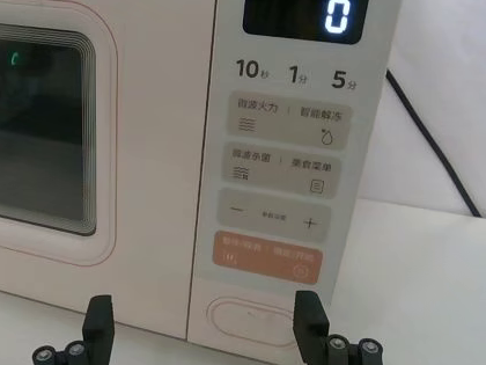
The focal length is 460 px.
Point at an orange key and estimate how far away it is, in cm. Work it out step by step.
Location: (267, 258)
Edges: (214, 246), (320, 268)
Span in pixels = sqrt((320 - 214)**2 + (268 - 246)**2) = 108 px
Actual span ~ 5.8 cm
Distance from the camera = focal length * actual span / span in pixels = 460 * 5.8 / 108 = 24.7 cm
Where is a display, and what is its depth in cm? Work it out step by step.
Location: (306, 12)
Edges: (244, 6), (365, 17)
Span in pixels = sqrt((365 - 244)**2 + (17 - 6)**2) = 121 px
Actual span ~ 5.2 cm
Distance from the camera = focal length * actual span / span in pixels = 460 * 5.2 / 121 = 19.8 cm
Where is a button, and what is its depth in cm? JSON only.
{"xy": [255, 318], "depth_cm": 26.6}
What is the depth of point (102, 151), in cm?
25.7
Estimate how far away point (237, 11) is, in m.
0.207
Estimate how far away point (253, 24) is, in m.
0.208
